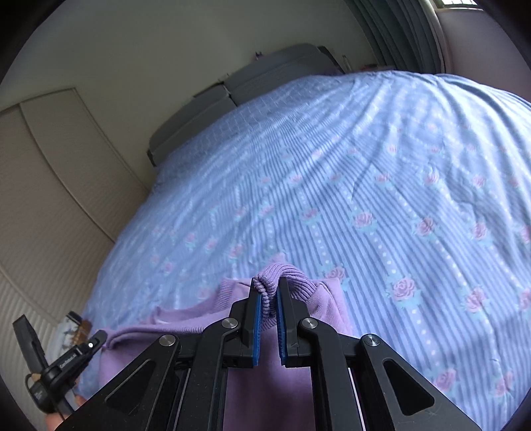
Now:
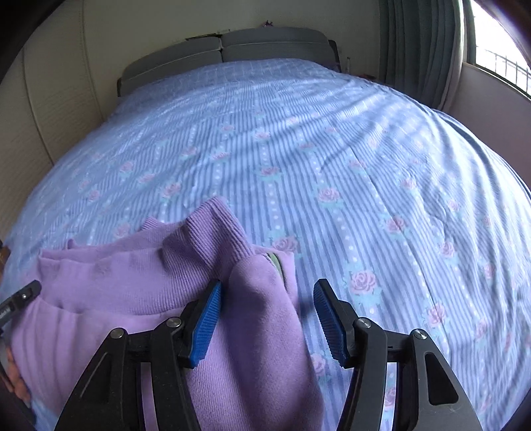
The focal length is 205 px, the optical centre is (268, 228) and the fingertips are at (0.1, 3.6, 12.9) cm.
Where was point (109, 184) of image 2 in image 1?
[179, 255]
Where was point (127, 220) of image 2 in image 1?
[206, 283]
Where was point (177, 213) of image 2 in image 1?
[246, 269]
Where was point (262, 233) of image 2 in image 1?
[315, 270]
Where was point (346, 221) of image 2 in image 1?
[382, 240]
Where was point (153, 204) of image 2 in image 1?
[224, 266]
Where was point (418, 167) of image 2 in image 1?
[438, 155]
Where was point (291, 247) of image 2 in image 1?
[340, 274]
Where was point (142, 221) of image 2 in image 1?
[219, 282]
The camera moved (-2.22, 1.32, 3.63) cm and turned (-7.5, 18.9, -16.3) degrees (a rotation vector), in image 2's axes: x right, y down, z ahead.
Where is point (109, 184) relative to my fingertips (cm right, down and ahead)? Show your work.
In image 1: (179, 255)
Lens distortion: too large to triangulate
Depth by eye ≈ 22.5 cm
Right of the camera ≈ -23.0 cm
Down from the camera ≈ -6.4 cm
Offset = (right, down, depth) - fingertips = (-23.0, -6.4, 22.5) - (0.1, 3.6, 12.9) = (-23.1, -10.0, 9.6) cm
Between the fingers? no
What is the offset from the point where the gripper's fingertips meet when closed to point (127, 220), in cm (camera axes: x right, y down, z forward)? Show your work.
In image 1: (206, 283)
Lens distortion: too large to triangulate
Depth by eye ≈ 17.5 cm
Right of the camera ≈ -14.5 cm
Down from the camera ≈ -0.8 cm
Offset = (right, down, depth) - fingertips = (-14.5, -0.8, 17.5) - (0.1, 3.6, 12.9) = (-14.6, -4.4, 4.6) cm
Between the fingers? no
